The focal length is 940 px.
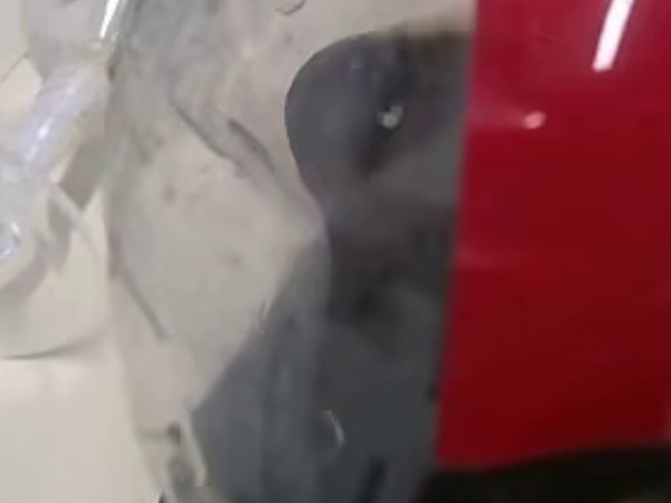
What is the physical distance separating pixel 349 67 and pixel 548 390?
0.037 metres

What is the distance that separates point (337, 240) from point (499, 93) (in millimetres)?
33

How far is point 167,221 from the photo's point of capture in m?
0.127

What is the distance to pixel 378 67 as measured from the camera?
80 mm

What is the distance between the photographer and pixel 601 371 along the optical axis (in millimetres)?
59

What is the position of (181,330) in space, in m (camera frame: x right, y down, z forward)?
(-0.019, 0.010, 0.122)

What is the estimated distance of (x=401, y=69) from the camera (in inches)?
3.06

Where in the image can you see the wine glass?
[8, 214]

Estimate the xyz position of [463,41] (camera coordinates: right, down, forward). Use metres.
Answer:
(0.010, -0.016, 0.070)

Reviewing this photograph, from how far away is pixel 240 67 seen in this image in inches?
4.52

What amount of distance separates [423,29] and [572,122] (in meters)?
0.025

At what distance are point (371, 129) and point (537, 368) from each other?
0.096 feet

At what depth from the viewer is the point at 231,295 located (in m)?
0.107

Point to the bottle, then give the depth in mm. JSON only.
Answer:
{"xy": [598, 169], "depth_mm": 56}

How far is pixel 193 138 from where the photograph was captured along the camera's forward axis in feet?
0.405

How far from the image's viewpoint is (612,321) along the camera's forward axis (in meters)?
0.058
